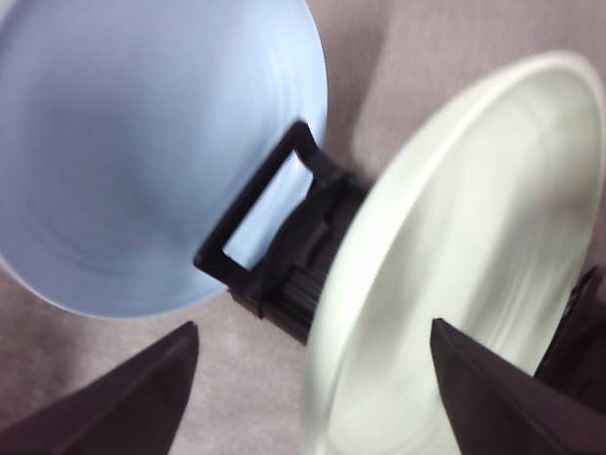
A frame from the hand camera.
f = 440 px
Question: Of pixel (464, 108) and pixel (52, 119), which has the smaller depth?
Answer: pixel (464, 108)

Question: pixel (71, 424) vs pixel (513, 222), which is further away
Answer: pixel (513, 222)

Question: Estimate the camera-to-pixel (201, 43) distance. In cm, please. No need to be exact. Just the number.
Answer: 23

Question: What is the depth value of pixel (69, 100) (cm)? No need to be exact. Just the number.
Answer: 20

